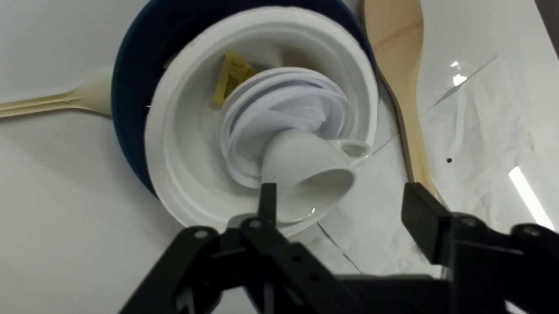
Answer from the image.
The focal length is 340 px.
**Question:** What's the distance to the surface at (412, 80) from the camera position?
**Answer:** 300 millimeters

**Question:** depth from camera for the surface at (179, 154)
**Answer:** 207 millimeters

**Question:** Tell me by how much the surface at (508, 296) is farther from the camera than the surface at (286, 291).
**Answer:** 27 millimeters

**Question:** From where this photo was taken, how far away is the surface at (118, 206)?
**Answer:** 279 millimeters

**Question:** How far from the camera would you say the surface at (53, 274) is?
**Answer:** 284 millimeters

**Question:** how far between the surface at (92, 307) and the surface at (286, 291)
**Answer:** 288 millimeters

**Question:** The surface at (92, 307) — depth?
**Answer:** 301 millimeters

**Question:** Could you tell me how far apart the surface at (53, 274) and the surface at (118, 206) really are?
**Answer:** 82 millimeters

